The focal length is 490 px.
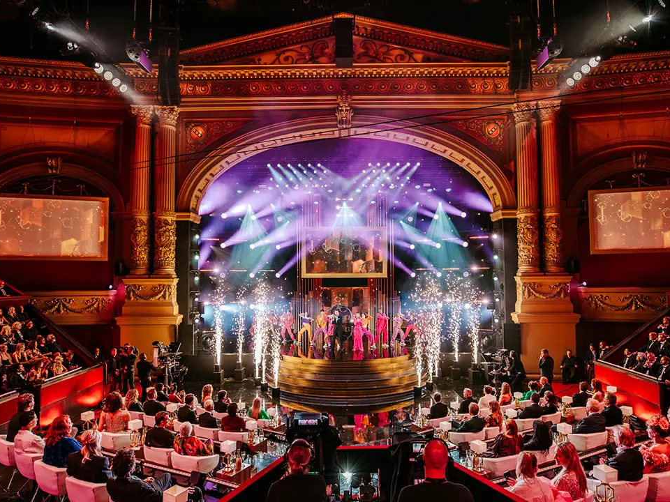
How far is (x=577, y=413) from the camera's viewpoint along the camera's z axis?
743 cm

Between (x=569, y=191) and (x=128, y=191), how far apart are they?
12.0m

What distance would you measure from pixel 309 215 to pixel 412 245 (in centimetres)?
384

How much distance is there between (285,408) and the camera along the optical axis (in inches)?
412

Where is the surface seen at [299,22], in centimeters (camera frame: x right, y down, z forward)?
(-93, -613, 1306)

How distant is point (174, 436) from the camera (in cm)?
594

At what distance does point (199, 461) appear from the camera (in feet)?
17.0

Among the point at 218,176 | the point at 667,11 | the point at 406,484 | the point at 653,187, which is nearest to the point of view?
the point at 406,484

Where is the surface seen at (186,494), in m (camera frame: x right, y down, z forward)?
(-1.29, 2.13, 4.29)

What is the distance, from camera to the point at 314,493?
11.3ft

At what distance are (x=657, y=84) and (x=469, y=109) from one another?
4786mm

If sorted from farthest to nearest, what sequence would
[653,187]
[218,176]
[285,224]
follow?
[285,224] > [218,176] > [653,187]

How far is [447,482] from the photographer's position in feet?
10.9

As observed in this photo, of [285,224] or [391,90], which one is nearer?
[391,90]

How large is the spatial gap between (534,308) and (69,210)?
12471mm

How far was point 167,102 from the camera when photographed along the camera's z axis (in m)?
10.3

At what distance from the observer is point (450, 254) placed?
17.2m

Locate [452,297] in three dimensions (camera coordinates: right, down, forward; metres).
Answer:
(4.09, 1.61, 16.76)

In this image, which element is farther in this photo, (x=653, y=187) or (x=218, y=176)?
(x=218, y=176)

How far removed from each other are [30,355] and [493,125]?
1252 centimetres

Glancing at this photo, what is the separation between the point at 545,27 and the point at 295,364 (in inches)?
367

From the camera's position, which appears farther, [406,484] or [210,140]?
[210,140]

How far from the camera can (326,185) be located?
16701 millimetres
